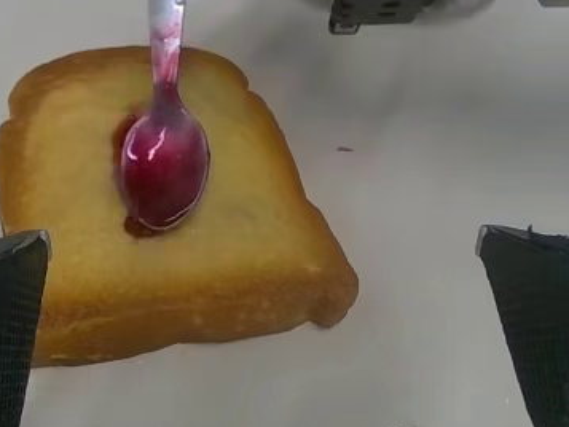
The slim silver spoon located at (163, 136) is at a depth of 19 cm.
The spot at pixel (123, 352) is at a depth of 19 cm.
The spot at pixel (308, 86) is at a depth of 29 cm.
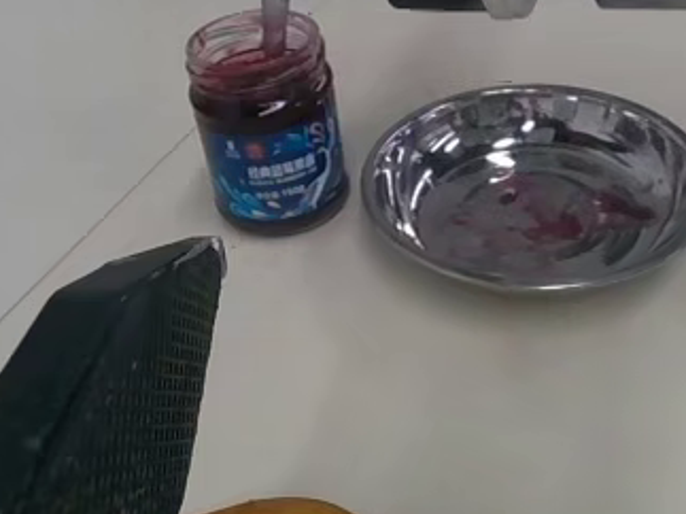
The spoon located at (277, 5) is at a depth of 32 cm.
The steel dish located at (542, 187) is at a depth of 35 cm.
The spot at pixel (107, 404) is at a depth of 7 cm.
